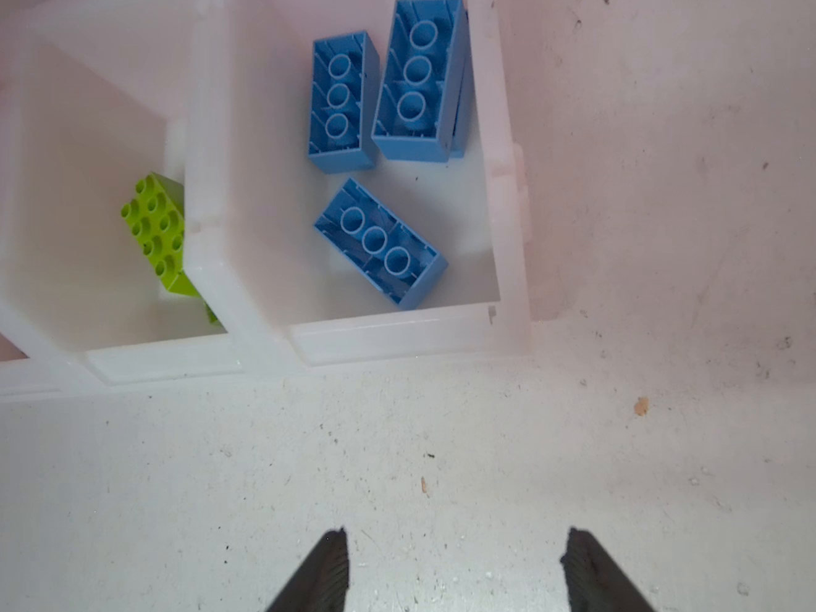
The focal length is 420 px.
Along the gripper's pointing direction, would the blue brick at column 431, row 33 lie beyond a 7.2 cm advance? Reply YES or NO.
YES
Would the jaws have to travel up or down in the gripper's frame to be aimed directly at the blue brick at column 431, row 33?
up
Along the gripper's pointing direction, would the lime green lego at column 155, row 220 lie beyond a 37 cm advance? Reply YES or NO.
NO
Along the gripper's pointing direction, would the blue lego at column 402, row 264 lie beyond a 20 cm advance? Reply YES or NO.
NO
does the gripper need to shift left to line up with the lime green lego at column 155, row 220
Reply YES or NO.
YES
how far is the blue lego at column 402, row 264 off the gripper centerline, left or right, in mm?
22 mm left
